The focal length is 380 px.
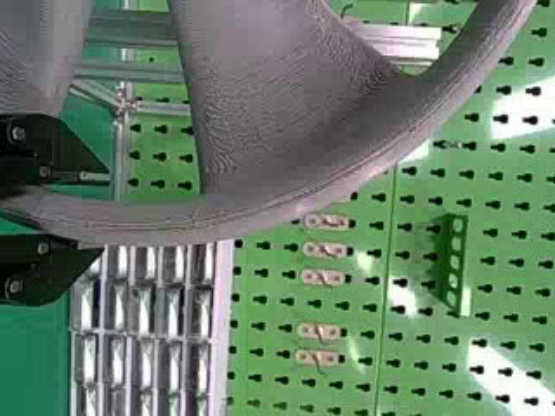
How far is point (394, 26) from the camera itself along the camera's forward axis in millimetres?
246

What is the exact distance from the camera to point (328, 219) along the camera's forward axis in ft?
2.196

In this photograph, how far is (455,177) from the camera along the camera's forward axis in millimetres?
666

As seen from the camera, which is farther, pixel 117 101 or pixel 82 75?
pixel 117 101

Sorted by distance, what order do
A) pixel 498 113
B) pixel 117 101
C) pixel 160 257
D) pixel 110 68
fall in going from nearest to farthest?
pixel 110 68, pixel 160 257, pixel 117 101, pixel 498 113

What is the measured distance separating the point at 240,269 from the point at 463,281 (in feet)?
1.213

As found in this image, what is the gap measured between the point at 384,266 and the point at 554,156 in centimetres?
34.4

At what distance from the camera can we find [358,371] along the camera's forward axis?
679mm

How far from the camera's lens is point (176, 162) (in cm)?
66.9

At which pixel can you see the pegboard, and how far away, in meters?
(528, 286), 0.671 meters

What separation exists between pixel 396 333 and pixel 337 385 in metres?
0.144

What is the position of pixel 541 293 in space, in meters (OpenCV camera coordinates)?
(0.463, 0.151, 0.676)

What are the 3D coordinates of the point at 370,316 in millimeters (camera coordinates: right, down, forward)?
(164, 194, 675)

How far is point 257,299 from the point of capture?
0.682m

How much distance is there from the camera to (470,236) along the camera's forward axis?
60.8cm

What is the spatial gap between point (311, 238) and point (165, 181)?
0.282 metres

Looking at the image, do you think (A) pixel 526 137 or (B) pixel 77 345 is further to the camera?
(A) pixel 526 137

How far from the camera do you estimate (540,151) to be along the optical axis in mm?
663
